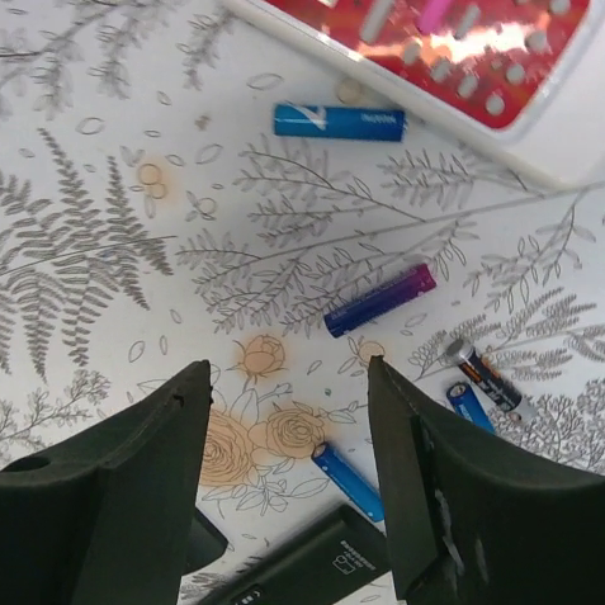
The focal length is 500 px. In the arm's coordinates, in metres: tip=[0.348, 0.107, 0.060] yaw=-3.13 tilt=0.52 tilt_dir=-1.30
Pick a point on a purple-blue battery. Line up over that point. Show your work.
Purple-blue battery: pixel (294, 121)
Spot straight below the gripper: (309, 311)
Gap right in the picture ≈ -0.004 m
Gap up in the picture ≈ 0.071 m
Picture right, in the arm's axes = (cos(yaw), sin(yaw)) = (cos(-3.13), sin(-3.13)) = (-1.000, -0.012)
Picture up, in the arm's axes = (-sin(yaw), cos(yaw)) = (0.012, -1.000)
Move = gap right × picture right + gap up × picture up = -0.004 × (-1.000, -0.012) + 0.071 × (0.012, -1.000) = (0.005, -0.071) m
Goal = tip + move = (0.348, 0.107) + (0.005, -0.071) = (0.353, 0.036) m
Length of the move = √(0.005² + (-0.071)²) = 0.071 m
Lined up already (within 0.02 m)? 0.071 ≥ 0.02, so no
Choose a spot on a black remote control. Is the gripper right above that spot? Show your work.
Black remote control: pixel (336, 557)
Spot straight below the gripper: (309, 311)
Gap right in the picture ≈ 0.016 m
Gap up in the picture ≈ -0.115 m
Picture right, in the arm's axes = (cos(yaw), sin(yaw)) = (cos(-3.13), sin(-3.13)) = (-1.000, -0.012)
Picture up, in the arm's axes = (-sin(yaw), cos(yaw)) = (0.012, -1.000)
Move = gap right × picture right + gap up × picture up = 0.016 × (-1.000, -0.012) + (-0.115) × (0.012, -1.000) = (-0.017, 0.115) m
Goal = tip + move = (0.348, 0.107) + (-0.017, 0.115) = (0.331, 0.222) m
Length of the move = √((-0.017)² + 0.115²) = 0.116 m
Lined up (within 0.02 m)? 0.116 ≥ 0.02, so no
